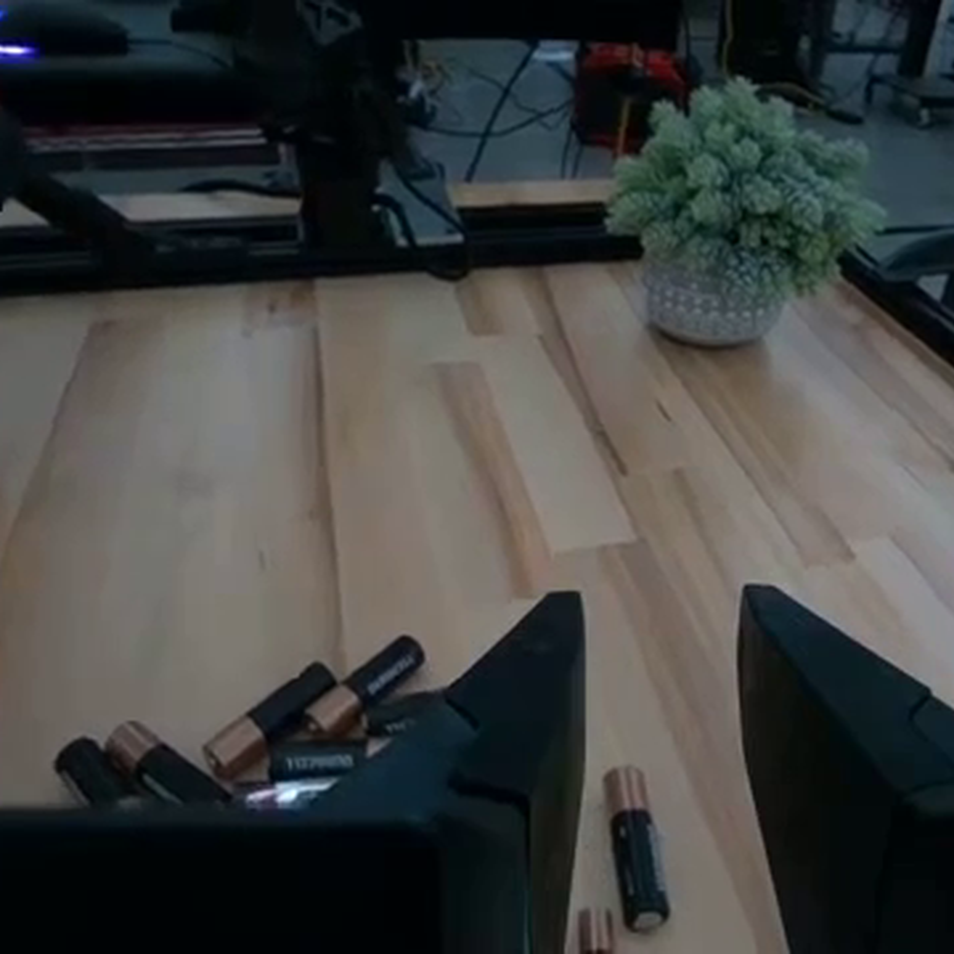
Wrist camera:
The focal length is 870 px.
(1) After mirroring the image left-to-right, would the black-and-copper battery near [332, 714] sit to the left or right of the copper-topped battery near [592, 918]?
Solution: right
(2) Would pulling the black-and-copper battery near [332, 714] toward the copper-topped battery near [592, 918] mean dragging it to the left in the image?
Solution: no
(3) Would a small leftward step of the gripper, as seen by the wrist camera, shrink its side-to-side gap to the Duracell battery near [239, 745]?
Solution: yes
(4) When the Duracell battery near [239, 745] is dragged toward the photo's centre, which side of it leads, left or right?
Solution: right
